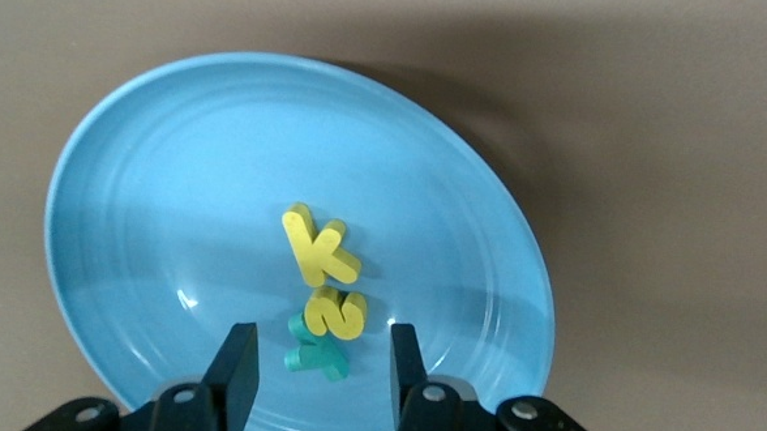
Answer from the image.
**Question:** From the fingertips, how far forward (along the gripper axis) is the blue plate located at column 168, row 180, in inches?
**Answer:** 1.6 in

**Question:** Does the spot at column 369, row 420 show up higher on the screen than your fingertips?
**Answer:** no

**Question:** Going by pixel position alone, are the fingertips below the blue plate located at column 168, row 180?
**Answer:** yes

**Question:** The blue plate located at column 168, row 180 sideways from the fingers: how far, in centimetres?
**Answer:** left: 6.3 cm

